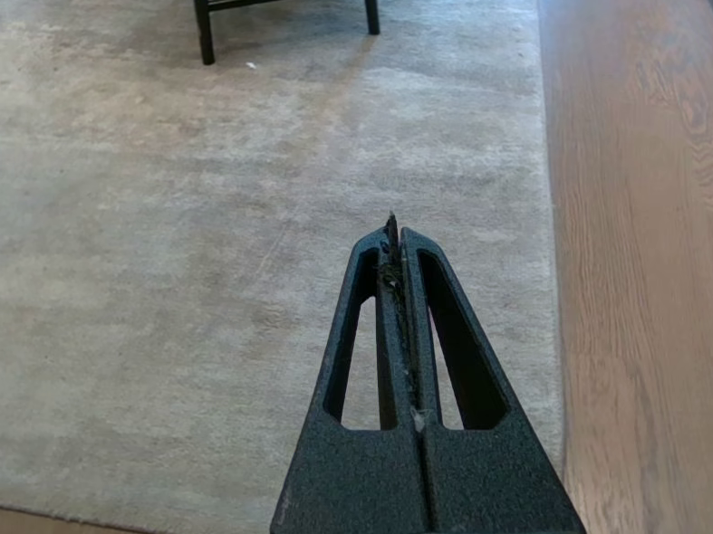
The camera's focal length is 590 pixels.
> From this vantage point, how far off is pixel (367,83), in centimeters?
Relative to the camera, pixel (367,83) sits at a depth of 129.5 cm.
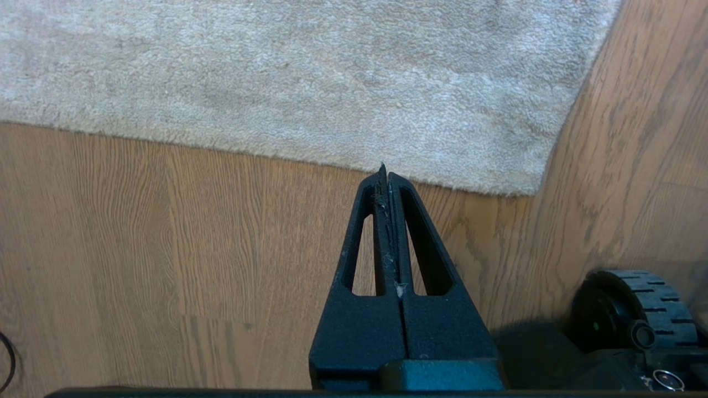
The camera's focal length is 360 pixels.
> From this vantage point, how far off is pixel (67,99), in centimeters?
Relative to the camera, pixel (67,99) sits at a depth of 43.7 cm.
